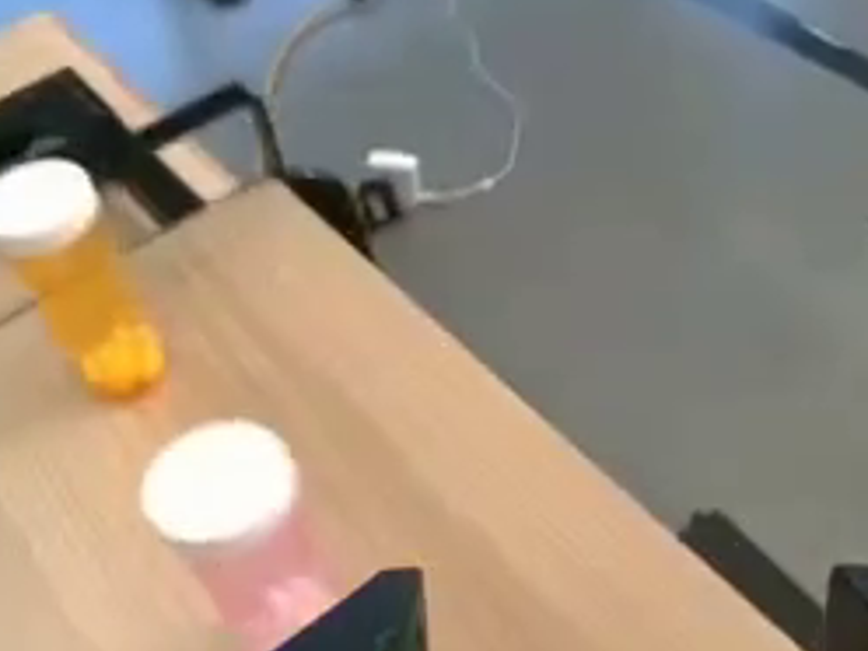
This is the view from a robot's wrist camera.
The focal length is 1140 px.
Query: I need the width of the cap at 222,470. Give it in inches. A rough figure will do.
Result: about 1in
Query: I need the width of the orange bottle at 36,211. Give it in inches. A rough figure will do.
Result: about 1in
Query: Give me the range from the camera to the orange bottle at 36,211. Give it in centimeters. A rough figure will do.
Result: about 25cm
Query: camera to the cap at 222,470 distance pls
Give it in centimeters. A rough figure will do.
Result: about 20cm
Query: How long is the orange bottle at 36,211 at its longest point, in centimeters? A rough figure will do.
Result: about 6cm
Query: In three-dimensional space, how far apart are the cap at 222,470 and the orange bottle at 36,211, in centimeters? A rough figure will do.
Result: about 9cm
